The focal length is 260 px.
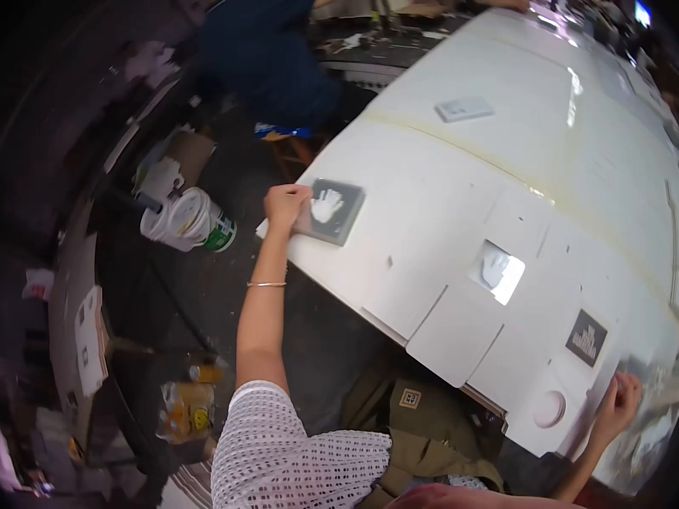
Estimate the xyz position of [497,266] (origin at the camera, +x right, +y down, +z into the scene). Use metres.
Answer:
(0.256, 0.017, 0.368)

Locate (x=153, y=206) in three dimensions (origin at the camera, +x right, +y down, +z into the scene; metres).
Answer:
(-1.186, -0.324, 1.351)

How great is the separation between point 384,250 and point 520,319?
0.869ft

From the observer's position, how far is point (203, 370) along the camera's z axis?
1232 mm

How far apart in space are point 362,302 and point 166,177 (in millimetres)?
2102

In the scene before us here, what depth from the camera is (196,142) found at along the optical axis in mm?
1901

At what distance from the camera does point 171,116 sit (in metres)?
1.65

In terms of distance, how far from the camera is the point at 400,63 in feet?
2.56

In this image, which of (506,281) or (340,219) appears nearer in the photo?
(506,281)

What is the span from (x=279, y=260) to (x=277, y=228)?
58 mm

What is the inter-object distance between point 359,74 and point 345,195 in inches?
30.11

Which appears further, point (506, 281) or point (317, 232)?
point (317, 232)

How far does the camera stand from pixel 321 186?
0.52m

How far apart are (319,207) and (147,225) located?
1.50 meters

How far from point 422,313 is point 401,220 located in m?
0.18

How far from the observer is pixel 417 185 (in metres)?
0.48

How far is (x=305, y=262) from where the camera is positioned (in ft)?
1.65

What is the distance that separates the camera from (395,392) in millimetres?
430

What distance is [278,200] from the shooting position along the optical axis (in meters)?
0.47

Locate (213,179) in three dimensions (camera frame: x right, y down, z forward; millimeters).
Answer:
(-1007, -609, 1867)
